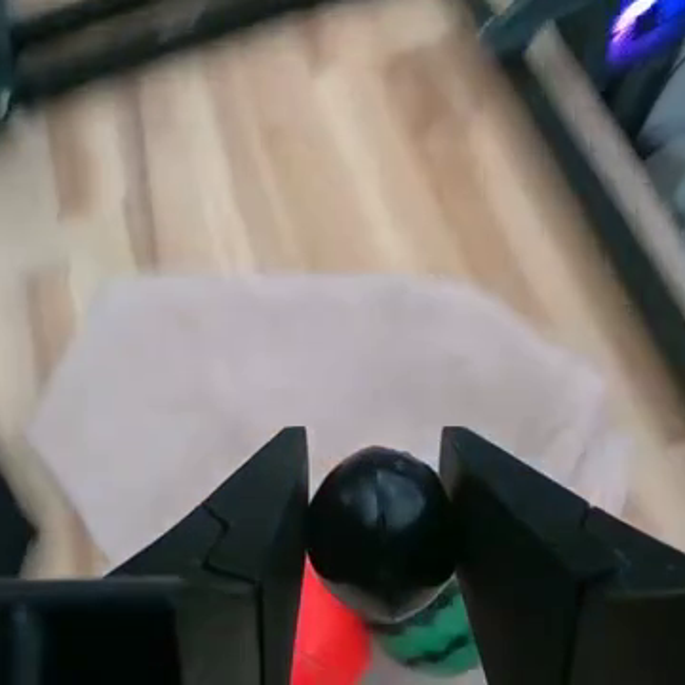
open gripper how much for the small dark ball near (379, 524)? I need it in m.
0.023 m wide.
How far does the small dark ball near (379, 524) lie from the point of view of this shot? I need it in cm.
Approximately 9.0 cm.
